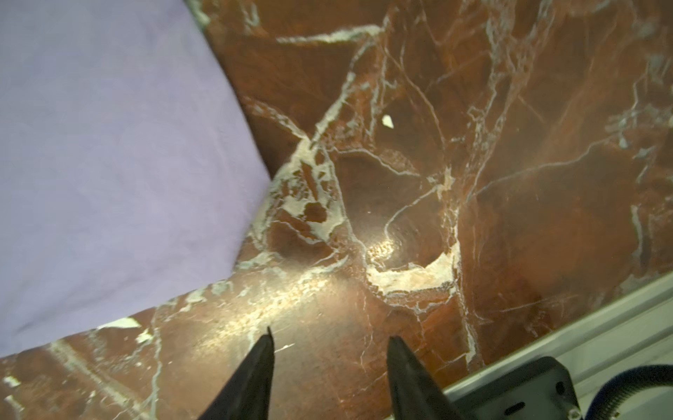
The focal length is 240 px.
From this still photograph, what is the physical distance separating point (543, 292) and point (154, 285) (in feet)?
0.842

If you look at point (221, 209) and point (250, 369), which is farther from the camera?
point (221, 209)

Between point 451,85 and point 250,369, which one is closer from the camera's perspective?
point 250,369

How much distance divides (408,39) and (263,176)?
0.110 meters

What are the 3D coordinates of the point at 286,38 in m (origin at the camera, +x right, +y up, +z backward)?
(-0.023, 0.087, -0.128)

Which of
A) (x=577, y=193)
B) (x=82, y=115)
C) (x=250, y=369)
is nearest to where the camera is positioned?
(x=250, y=369)

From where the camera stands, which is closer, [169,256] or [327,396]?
[169,256]

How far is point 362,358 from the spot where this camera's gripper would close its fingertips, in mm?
85

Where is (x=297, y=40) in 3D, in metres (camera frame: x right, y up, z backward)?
(-0.017, 0.087, -0.129)

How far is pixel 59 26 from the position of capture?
0.391 feet

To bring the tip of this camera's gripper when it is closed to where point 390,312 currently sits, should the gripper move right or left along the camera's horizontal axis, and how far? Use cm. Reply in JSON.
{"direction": "right", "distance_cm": 4.2}

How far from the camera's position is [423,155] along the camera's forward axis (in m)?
0.144

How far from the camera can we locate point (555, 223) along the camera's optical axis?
0.158 m

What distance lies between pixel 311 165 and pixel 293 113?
0.029 meters

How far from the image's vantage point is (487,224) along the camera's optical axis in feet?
0.506

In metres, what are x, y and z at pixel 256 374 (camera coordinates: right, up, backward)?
(-0.022, -0.047, -0.073)

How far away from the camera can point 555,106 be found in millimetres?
145

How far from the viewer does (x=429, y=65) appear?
136 mm

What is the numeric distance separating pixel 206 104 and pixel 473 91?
15.4cm

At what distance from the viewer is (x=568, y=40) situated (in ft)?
0.459

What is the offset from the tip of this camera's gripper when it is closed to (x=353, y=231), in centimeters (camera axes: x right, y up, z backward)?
(1.7, 3.8, -5.4)

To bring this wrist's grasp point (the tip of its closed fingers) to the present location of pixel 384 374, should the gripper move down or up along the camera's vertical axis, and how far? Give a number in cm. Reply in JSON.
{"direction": "down", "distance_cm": 5.7}

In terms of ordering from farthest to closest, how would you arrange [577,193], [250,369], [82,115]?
1. [577,193]
2. [82,115]
3. [250,369]

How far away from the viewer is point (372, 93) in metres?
0.136

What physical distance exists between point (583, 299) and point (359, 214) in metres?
0.174

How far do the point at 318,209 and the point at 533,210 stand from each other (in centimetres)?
14.1

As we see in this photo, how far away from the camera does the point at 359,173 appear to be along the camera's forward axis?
143 mm
